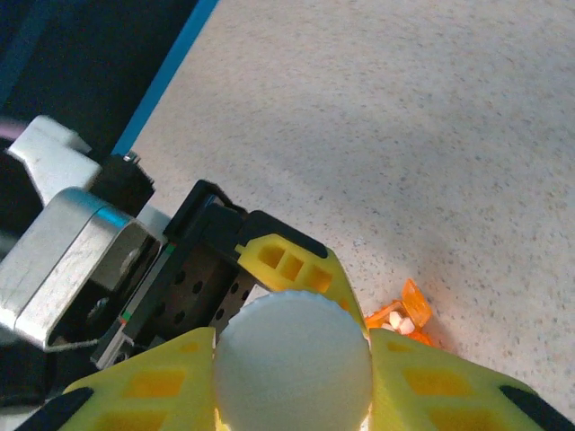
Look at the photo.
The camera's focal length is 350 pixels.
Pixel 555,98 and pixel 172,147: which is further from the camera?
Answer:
pixel 172,147
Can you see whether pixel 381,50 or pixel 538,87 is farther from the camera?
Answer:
pixel 381,50
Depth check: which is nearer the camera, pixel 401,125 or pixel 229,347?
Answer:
pixel 229,347
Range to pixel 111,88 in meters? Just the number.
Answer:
0.618
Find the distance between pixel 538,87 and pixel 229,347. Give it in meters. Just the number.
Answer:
0.323
